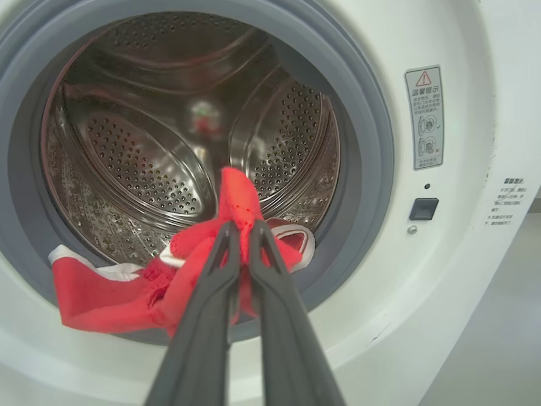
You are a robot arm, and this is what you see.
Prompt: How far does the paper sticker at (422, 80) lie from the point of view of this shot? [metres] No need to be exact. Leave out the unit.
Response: 0.22

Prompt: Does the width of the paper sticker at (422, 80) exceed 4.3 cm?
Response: No.

